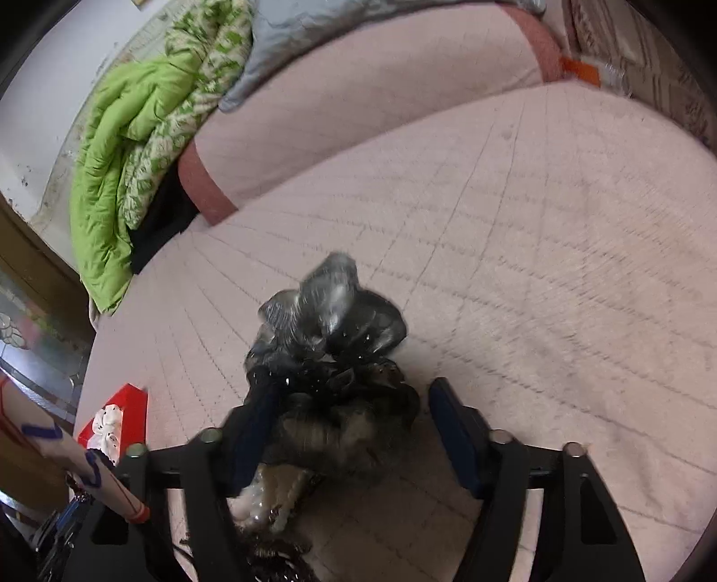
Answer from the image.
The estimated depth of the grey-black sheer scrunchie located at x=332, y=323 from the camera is 117 millimetres.
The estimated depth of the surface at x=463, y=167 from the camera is 214 millimetres.
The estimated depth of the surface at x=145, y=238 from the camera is 501 millimetres.
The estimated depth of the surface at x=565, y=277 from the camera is 122 millimetres.
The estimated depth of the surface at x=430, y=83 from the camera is 305 millimetres.
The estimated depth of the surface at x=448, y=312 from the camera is 148 millimetres.
